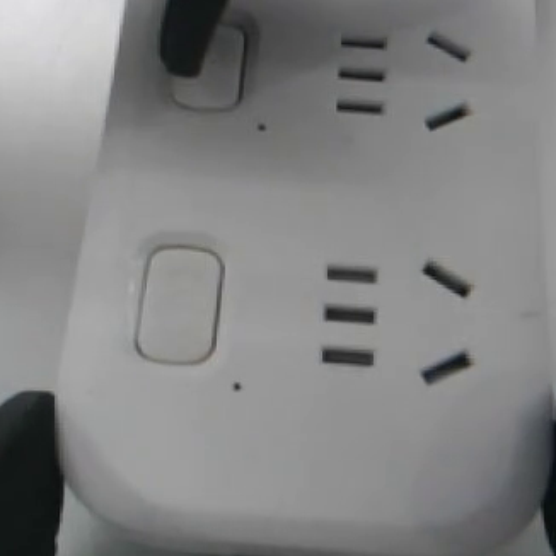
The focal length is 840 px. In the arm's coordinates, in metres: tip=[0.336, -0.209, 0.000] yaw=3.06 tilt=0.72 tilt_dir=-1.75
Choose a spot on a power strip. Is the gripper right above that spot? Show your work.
Power strip: pixel (318, 449)
Where the gripper would land: (308, 483)
Gap right in the image: about -0.001 m
Gap up in the image: about 0.002 m
Image right, in the arm's axes = (cos(yaw), sin(yaw)) = (cos(3.06), sin(3.06)) = (-0.997, 0.082)
Image up, in the arm's axes = (-sin(yaw), cos(yaw)) = (-0.082, -0.997)
Move = gap right * image right + gap up * image up = -0.001 * (-0.997, 0.082) + 0.002 * (-0.082, -0.997) = (0.001, -0.002) m
Target = tip + move = (0.336, -0.209) + (0.001, -0.002) = (0.337, -0.211) m
Distance to move = sqrt(0.001^2 + (-0.002)^2) = 0.002 m
Lined up (within 0.02 m)? 0.002 < 0.02, so yes
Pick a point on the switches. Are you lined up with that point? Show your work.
Switches: pixel (214, 79)
Where the gripper would land: (308, 483)
Gap right in the image: about -0.016 m
Gap up in the image: about 0.055 m
Image right, in the arm's axes = (cos(yaw), sin(yaw)) = (cos(3.06), sin(3.06)) = (-0.997, 0.082)
Image up, in the arm's axes = (-sin(yaw), cos(yaw)) = (-0.082, -0.997)
Move = gap right * image right + gap up * image up = -0.016 * (-0.997, 0.082) + 0.055 * (-0.082, -0.997) = (0.011, -0.056) m
Target = tip + move = (0.336, -0.209) + (0.011, -0.056) = (0.347, -0.265) m
Distance to move = sqrt(0.011^2 + (-0.056)^2) = 0.057 m
Lined up (within 0.02 m)? 0.057 >= 0.02, so no
